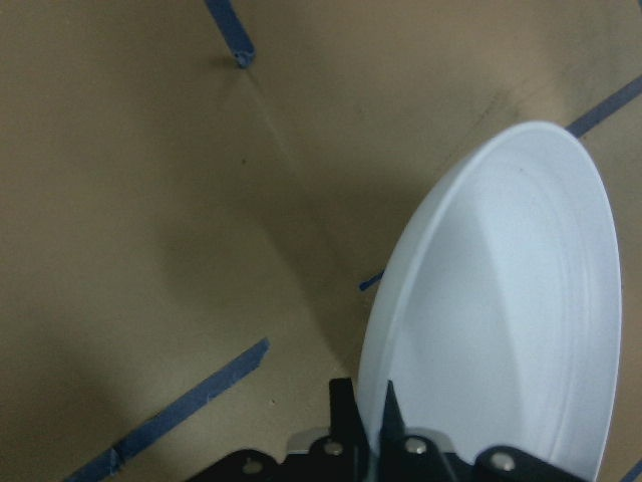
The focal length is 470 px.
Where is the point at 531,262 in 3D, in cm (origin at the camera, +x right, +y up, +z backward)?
(9.8, -0.9, -21.9)

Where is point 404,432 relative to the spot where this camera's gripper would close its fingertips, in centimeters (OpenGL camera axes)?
(0.9, 0.8, 3.9)

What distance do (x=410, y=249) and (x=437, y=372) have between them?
94mm

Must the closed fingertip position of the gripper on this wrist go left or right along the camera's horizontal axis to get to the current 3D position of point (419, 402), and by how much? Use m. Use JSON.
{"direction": "right", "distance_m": 0.034}

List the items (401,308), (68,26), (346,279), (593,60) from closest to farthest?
(401,308)
(68,26)
(346,279)
(593,60)

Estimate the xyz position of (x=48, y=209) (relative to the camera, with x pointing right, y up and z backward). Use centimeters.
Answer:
(-10.8, 1.3, -18.2)

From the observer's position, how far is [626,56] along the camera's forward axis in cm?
28.5

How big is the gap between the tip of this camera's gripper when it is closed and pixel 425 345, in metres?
0.070

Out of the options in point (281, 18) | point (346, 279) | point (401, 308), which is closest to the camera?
point (401, 308)

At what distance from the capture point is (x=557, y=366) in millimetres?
238

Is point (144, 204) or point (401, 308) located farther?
point (144, 204)

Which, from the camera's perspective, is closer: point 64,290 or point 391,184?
point 64,290

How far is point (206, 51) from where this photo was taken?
0.648 ft

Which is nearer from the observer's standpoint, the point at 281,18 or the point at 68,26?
the point at 68,26

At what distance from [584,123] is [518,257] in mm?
119

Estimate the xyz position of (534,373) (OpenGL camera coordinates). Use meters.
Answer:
(0.106, -0.065, -0.234)

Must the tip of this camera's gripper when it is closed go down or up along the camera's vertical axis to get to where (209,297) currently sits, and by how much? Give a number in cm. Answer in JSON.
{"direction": "up", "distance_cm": 3.3}

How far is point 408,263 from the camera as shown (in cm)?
14.8

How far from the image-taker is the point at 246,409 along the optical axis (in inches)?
8.63

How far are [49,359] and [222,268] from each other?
7.7 centimetres

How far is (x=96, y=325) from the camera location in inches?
7.58

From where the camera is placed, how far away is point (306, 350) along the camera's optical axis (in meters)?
0.227

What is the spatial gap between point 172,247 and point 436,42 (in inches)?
6.48

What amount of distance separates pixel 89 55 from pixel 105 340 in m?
0.115

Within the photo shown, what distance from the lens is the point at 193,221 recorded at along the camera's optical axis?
0.664 ft

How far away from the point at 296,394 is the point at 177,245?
92mm

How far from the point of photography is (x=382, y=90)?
0.228 metres
